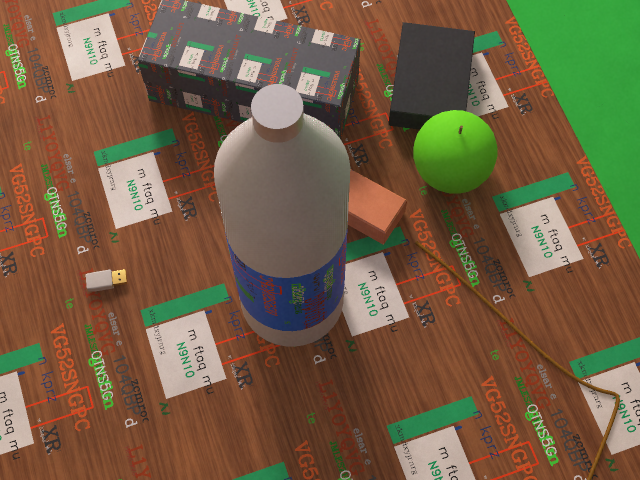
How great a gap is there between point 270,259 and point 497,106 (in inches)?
14.01

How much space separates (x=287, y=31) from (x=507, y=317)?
31.3cm

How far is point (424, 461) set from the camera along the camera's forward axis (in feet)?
2.672

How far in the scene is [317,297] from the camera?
76.4 cm

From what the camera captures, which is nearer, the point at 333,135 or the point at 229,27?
the point at 333,135

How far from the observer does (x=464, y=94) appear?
0.920m

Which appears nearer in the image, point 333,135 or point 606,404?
point 333,135

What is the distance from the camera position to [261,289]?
743 millimetres

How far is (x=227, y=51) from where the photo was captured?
0.891 metres

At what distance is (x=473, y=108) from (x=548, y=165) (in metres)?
0.087

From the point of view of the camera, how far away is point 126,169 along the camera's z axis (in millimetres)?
921

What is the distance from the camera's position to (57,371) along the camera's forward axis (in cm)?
84.5

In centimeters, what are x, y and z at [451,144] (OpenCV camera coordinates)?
(11.0, -8.0, 85.6)

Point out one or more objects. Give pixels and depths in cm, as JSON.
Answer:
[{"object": "USB stick", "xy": [105, 280], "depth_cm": 86.9}]

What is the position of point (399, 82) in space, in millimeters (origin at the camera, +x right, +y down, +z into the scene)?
(72, -143, 926)

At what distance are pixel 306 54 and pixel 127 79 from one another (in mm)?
183

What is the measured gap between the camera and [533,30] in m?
1.914

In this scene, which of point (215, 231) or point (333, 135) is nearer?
point (333, 135)
